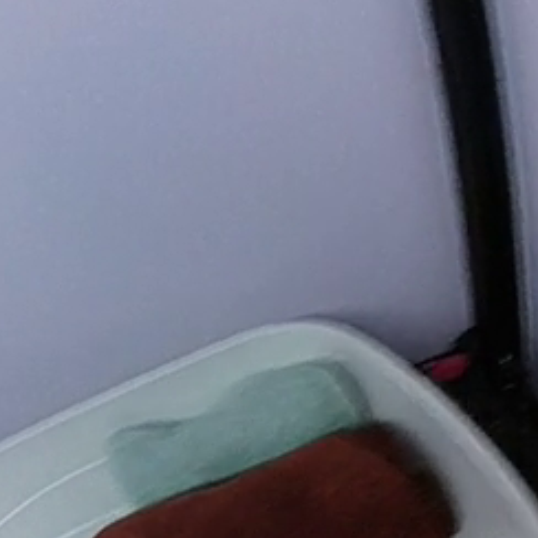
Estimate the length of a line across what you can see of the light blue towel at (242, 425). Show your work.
Physical size ≈ 14.8 cm
Endpoints: (116, 475), (354, 382)
Size in the image = √((354 - 116)² + (475 - 382)²) = 256 px
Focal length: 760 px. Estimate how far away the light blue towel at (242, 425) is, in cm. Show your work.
Distance from the camera = focal length · physical size / size in the image = 760 · 14.8 / 256 = 43.9 cm
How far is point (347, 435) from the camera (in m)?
0.390
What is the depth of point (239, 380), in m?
0.460
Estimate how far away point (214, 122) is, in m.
0.430
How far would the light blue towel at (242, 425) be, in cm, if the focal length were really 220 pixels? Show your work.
Distance from the camera = focal length · physical size / size in the image = 220 · 14.8 / 256 = 12.7 cm
